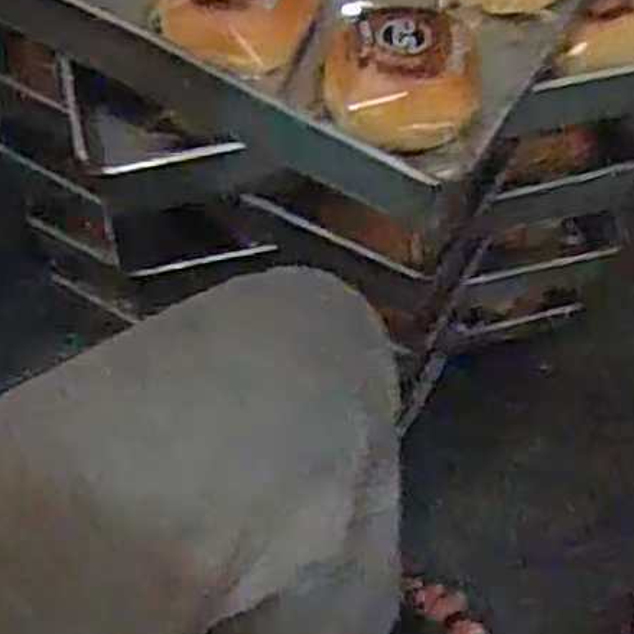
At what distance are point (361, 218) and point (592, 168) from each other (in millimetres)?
199

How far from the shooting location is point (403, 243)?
62.5cm

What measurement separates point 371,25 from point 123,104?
0.171m

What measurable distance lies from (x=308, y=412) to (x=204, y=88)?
22.1 cm

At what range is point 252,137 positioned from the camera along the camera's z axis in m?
0.610

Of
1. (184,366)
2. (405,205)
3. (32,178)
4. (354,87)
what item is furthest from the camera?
(32,178)

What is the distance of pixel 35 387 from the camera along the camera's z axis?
483mm

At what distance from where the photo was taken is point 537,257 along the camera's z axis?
2.623 feet

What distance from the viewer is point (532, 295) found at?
3.054 feet

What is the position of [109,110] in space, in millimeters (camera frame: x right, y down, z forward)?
(-133, -133, 627)

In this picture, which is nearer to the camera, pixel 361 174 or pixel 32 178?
pixel 361 174

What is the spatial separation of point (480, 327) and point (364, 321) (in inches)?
18.54

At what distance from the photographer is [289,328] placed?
1.646 ft

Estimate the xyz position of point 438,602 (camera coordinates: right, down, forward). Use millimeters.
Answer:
(109, 255, 887)

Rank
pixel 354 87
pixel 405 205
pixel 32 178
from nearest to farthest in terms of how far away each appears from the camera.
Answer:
pixel 354 87 < pixel 405 205 < pixel 32 178

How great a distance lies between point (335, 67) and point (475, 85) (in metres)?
0.082

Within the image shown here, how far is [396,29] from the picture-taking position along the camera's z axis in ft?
1.765

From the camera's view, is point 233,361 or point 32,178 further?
point 32,178

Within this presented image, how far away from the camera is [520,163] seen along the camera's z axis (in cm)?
69.5

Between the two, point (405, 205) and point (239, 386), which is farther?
point (405, 205)

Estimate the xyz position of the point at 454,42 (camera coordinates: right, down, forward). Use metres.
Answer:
(0.076, -0.153, 0.542)

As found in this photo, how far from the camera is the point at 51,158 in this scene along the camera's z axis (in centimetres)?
77.5

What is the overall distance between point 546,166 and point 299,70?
224mm
